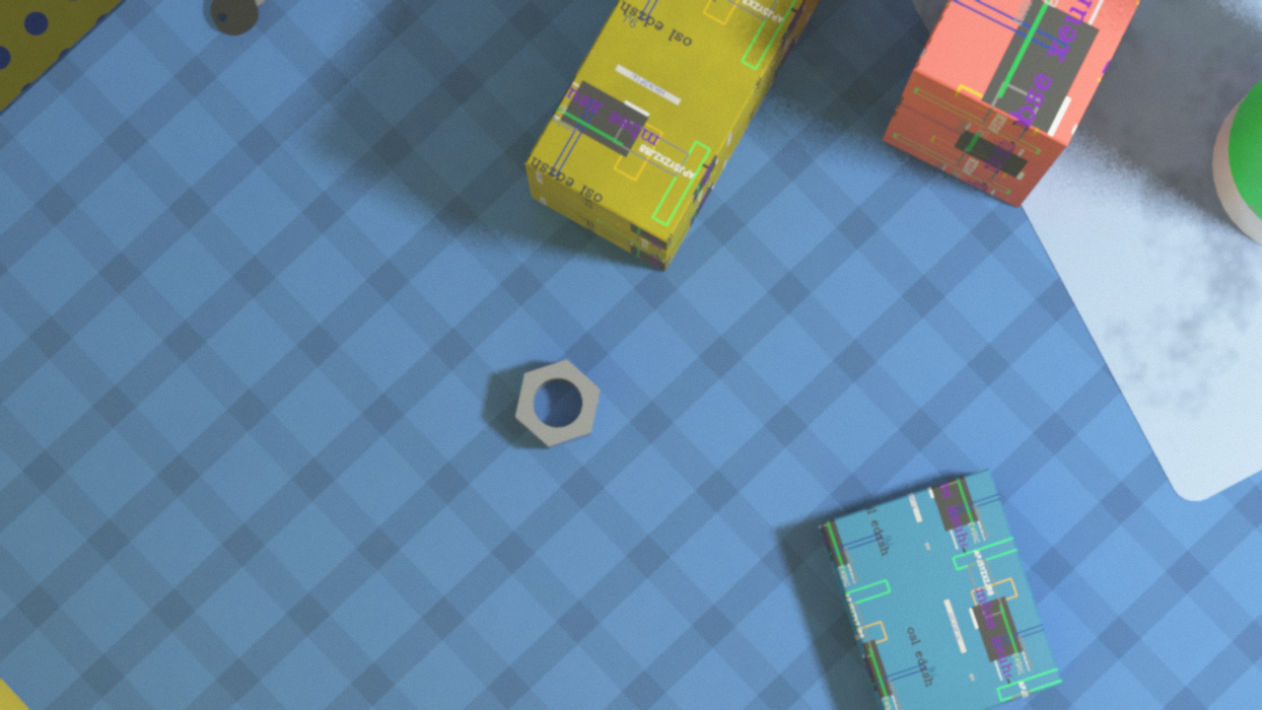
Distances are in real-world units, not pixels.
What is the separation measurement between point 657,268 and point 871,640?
0.597 ft

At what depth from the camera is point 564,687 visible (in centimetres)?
149.0

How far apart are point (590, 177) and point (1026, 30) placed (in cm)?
18.6

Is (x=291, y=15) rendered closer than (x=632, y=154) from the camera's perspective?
No

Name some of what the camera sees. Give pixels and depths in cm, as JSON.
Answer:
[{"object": "nut", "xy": [544, 379], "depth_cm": 148.6}]

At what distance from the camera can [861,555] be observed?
1468 millimetres

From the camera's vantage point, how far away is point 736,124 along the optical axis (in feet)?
4.695

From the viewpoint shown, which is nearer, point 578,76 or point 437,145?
point 578,76

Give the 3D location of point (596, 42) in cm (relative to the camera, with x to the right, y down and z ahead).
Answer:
(-1.4, -12.4, 141.9)

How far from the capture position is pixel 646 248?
57.72 inches

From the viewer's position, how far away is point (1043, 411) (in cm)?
150.2

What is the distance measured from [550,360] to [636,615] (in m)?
0.113

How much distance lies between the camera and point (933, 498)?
1.470 m

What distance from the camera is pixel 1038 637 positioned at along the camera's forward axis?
4.804ft

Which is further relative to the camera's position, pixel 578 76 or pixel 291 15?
pixel 291 15

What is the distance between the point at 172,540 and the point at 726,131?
295mm

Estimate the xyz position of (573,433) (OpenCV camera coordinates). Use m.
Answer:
(-0.024, 0.033, 1.483)

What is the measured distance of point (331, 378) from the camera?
1.503m
